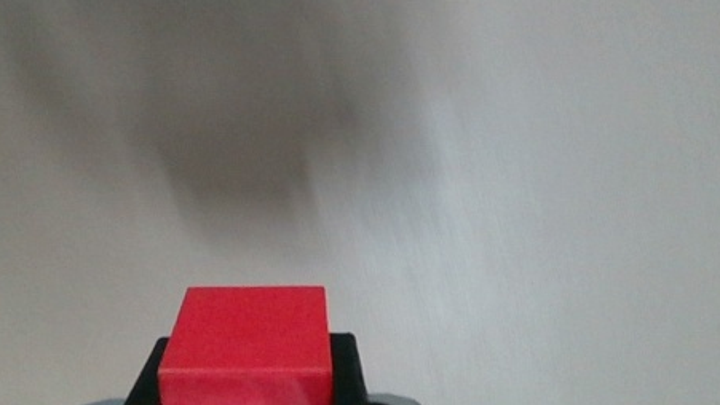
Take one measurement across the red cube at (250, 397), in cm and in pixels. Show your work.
Actual span ≈ 3.5 cm
Edges: (160, 397), (331, 397)
Apparent span = 331 - 160 = 171 px
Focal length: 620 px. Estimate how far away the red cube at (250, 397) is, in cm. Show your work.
Depth = focal length × actual span / apparent span = 620 × 3.5 / 171 = 12.7 cm
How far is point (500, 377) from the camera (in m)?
0.235
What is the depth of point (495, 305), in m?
0.231
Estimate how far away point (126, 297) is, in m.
0.240
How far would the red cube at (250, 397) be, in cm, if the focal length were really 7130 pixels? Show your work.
Depth = focal length × actual span / apparent span = 7130 × 3.5 / 171 = 145.9 cm
